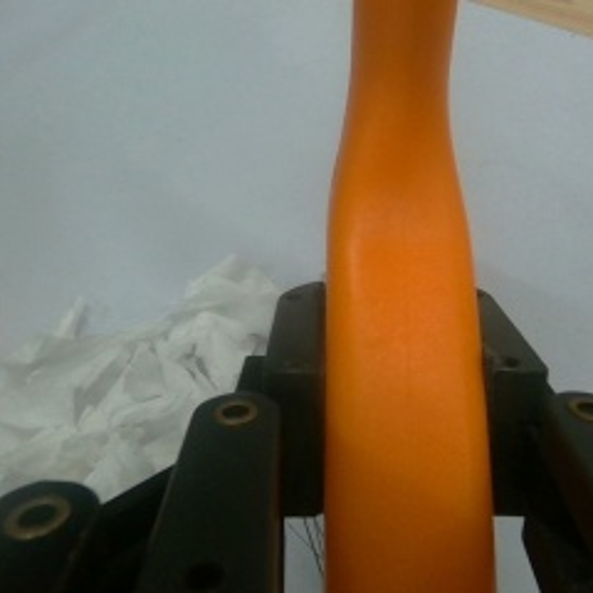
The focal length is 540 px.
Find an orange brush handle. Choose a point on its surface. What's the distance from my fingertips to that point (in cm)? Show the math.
Where the fingertips would meet: pixel (375, 327), depth ≈ 11.2 cm
Orange brush handle: pixel (408, 453), depth ≈ 7.3 cm
Forward = object depth − fingertip depth = 7.3 − 11.2 = -3.9 cm
Right of the fingertips ≈ 0.1 cm
Down from the fingertips ≈ 1.5 cm
Total distance = √(forward² + right² + down²) = √((-3.9)² + 0.1² + 1.5²) = 4.2 cm
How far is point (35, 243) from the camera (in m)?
0.220
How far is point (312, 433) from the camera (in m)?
0.079
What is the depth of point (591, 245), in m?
0.186
